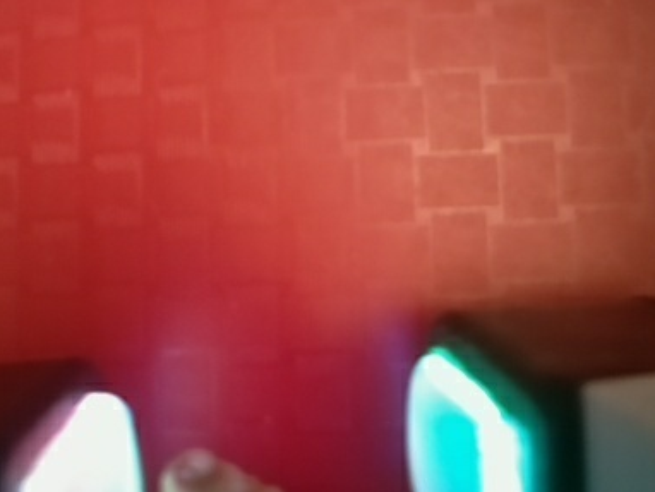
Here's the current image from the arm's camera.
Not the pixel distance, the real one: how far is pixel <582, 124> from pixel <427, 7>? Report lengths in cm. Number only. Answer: 2.6
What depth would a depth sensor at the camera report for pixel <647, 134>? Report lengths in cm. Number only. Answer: 7.6
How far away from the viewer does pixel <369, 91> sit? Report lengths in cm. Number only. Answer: 7.5
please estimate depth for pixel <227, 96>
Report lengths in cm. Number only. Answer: 7.4
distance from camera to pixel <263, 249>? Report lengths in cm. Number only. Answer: 7.5
